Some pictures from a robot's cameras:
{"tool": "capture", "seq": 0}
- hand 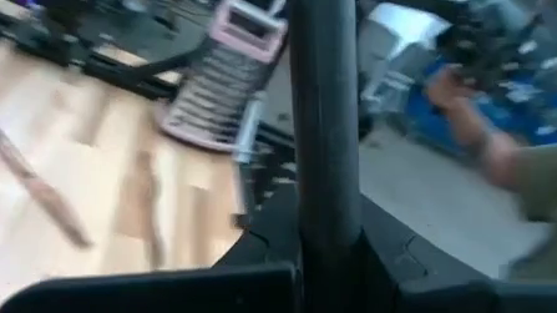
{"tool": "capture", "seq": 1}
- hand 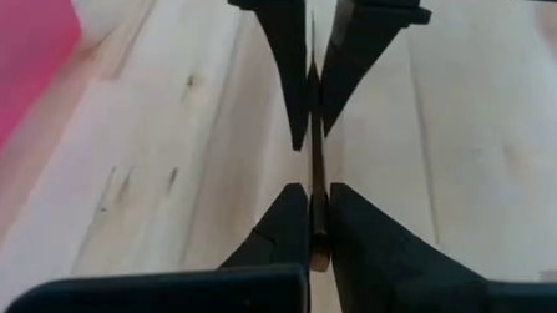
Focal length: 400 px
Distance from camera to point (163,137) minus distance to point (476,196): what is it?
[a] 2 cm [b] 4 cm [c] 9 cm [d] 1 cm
[b]
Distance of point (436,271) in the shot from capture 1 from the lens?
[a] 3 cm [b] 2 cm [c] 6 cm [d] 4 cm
[c]
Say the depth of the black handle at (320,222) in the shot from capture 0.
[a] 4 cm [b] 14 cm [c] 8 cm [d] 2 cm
[c]
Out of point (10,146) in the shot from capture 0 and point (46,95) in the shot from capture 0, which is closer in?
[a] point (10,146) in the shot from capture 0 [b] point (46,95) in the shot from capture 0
[a]
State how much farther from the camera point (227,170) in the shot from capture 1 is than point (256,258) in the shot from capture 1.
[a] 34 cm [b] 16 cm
[b]
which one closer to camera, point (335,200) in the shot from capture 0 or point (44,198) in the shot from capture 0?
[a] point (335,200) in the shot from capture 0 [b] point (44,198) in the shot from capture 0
[a]
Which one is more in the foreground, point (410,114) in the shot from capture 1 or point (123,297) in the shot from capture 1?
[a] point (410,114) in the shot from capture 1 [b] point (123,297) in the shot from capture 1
[b]
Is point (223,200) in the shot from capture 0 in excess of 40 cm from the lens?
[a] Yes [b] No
[a]
